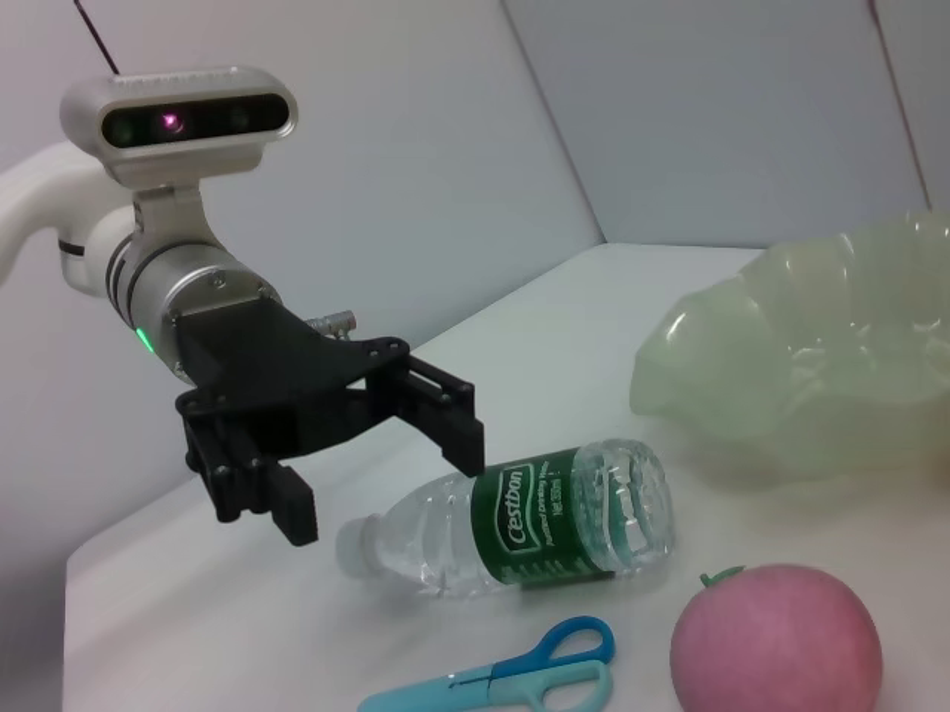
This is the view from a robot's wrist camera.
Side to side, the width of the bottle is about 5.6 cm.
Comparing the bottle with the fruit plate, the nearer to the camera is the bottle.
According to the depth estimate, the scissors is 37.8 cm from the camera.
